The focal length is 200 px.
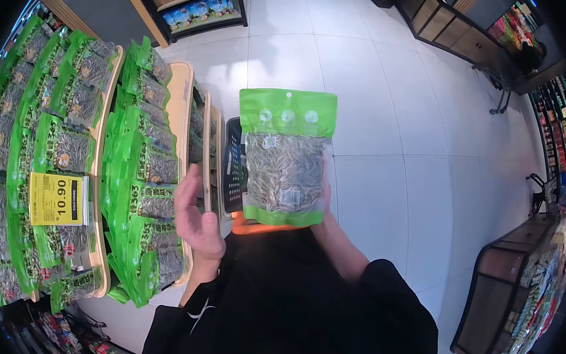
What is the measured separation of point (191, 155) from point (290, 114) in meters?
0.747

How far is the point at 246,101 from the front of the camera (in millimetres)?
352

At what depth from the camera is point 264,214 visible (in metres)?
0.359

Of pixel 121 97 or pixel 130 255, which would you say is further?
pixel 121 97

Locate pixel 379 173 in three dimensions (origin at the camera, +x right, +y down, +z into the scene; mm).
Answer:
(762, -31, 1481)

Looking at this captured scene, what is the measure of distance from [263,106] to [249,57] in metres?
1.555

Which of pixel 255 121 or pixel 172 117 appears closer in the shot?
pixel 255 121

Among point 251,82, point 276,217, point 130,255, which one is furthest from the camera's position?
point 251,82

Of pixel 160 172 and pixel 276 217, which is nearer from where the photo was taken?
pixel 276 217

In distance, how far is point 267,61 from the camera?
1566 mm

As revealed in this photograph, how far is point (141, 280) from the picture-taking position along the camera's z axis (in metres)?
0.464

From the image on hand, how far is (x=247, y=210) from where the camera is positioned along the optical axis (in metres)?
0.380

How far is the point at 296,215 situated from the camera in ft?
1.153

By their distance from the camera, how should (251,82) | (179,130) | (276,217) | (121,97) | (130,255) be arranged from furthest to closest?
(251,82)
(179,130)
(121,97)
(130,255)
(276,217)

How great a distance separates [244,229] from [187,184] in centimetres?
33.1

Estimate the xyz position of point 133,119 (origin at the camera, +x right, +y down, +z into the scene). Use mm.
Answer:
(-500, -200, 528)

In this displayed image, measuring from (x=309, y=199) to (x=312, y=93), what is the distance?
0.637ft

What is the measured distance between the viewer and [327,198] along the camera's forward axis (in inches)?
15.03

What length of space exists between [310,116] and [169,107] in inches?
28.68

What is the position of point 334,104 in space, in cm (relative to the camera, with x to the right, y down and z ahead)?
(9.5, -13.4, 35.2)

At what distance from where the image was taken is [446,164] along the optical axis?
149.7 cm

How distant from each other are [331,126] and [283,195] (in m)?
0.152

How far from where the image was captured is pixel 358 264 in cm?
37.3
